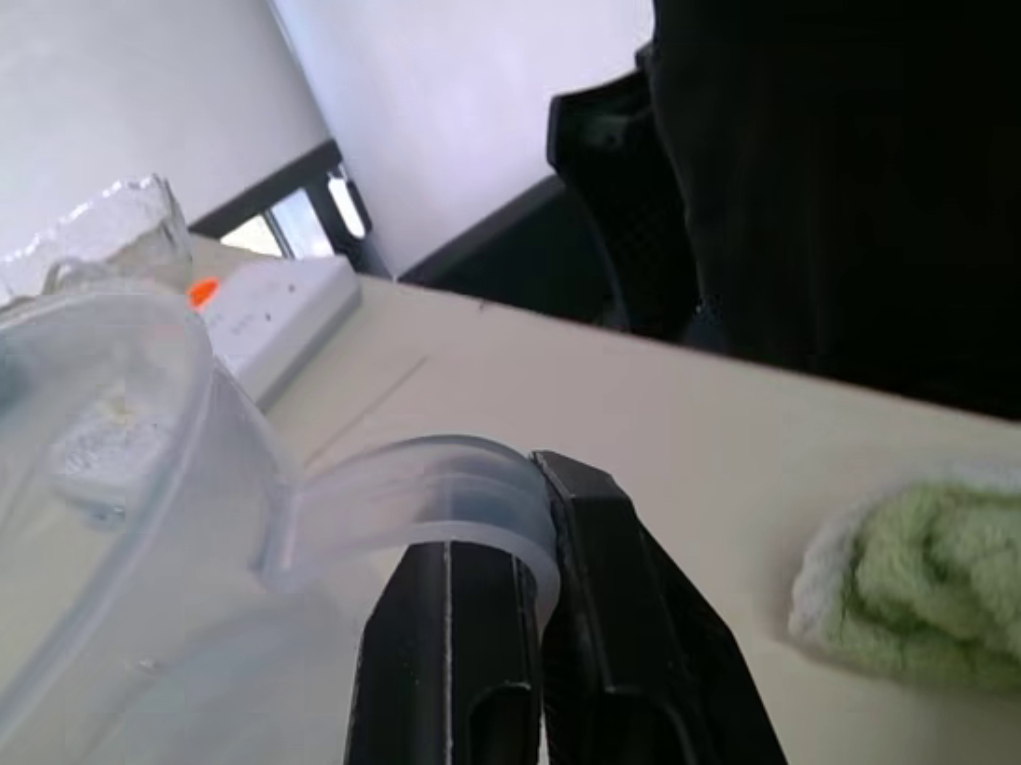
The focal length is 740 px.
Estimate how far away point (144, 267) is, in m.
0.509
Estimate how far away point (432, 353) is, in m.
0.343
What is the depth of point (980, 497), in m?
0.152
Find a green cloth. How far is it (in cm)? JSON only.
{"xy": [928, 577], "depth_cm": 15.6}
